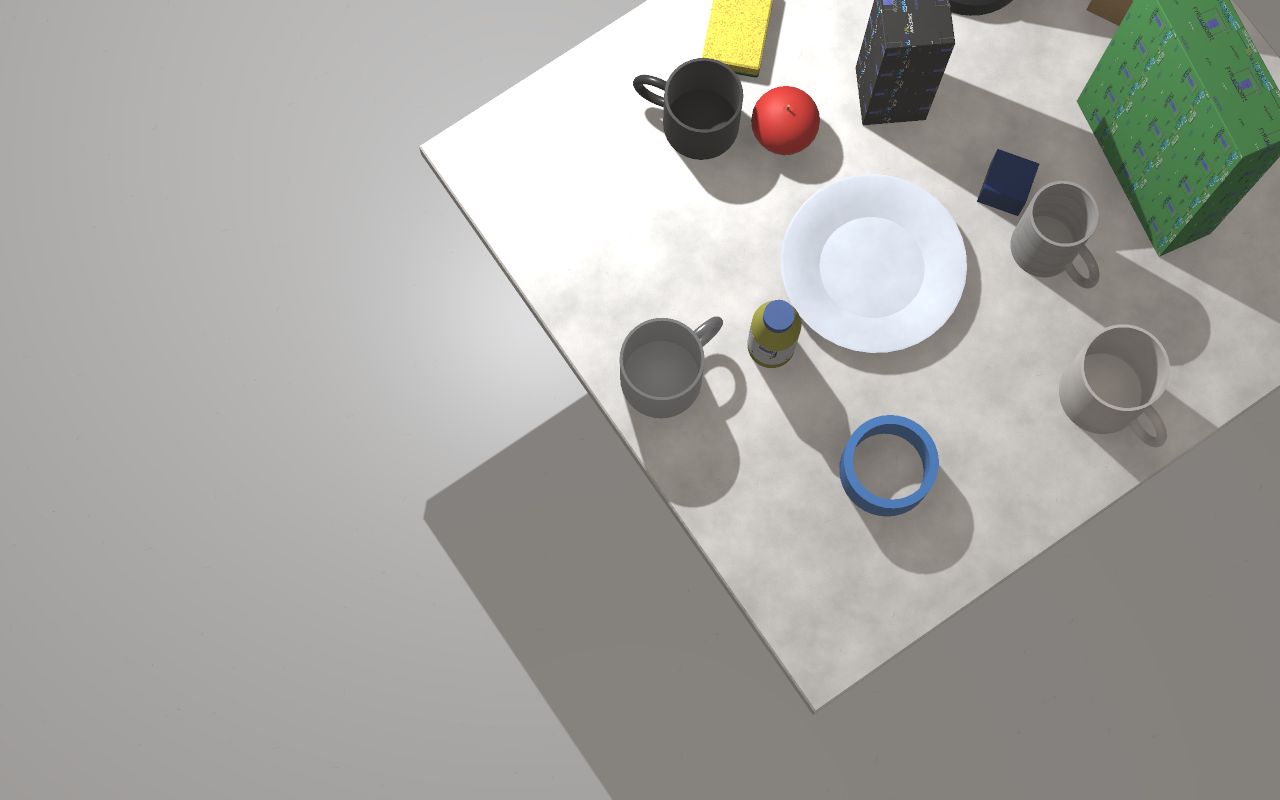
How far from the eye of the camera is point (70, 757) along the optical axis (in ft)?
8.708

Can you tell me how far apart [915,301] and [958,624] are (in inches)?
26.55

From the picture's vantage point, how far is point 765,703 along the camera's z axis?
2672mm

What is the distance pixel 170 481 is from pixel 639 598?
0.627m

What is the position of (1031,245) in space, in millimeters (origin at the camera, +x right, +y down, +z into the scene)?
(390, -154, 2103)

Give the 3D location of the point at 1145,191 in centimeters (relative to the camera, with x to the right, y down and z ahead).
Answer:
(51.1, -21.1, 213.2)

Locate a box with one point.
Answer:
(903, 59)

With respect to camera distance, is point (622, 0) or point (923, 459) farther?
point (622, 0)

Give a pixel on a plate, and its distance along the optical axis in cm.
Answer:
(873,263), 216.8 cm

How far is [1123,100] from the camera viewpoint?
6.843 ft

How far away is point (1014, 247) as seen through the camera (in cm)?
215.8

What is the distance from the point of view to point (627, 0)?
9.459ft

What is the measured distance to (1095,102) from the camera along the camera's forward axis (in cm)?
216.1

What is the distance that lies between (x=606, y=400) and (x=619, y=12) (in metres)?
0.910

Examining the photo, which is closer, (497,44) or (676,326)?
(676,326)

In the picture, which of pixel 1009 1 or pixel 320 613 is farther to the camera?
pixel 320 613

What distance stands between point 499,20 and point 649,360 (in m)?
0.897

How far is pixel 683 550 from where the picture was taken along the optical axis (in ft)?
8.907

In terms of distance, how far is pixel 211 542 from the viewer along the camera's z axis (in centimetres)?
271.5
